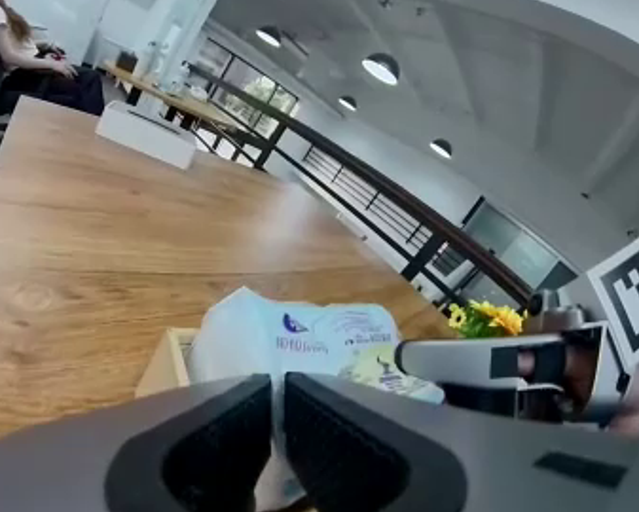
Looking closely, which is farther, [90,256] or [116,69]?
[116,69]

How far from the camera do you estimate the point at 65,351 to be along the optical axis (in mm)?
154

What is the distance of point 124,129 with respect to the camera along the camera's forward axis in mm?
459

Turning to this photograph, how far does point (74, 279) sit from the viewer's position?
0.201 metres

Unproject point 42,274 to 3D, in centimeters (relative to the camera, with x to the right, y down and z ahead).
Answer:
(-23.6, 2.0, 17.9)

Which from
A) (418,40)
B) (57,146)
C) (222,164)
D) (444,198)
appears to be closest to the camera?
(57,146)

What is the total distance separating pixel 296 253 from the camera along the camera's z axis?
22.12 inches

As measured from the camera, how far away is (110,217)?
296mm

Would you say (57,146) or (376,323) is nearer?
(376,323)

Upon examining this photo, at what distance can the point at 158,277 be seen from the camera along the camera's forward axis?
276 mm

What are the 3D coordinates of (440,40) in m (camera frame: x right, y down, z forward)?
(1.962, -3.229, 3.624)

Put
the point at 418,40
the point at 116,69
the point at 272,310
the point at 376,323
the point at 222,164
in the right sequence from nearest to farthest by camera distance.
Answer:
the point at 272,310
the point at 376,323
the point at 222,164
the point at 116,69
the point at 418,40

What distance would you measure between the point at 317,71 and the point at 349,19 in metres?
1.347

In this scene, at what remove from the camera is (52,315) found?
0.536ft

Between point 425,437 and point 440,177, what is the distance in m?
6.627

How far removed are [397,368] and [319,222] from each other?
692 millimetres

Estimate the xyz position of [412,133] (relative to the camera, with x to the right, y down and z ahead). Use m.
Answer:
(2.080, -2.635, 5.890)

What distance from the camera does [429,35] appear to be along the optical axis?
3.623m

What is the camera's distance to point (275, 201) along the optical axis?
0.760 meters

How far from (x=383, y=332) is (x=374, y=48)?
6.170 m

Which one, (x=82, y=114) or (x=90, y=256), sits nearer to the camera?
(x=90, y=256)

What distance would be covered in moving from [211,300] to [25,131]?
0.423 metres

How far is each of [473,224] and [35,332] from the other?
7127 mm
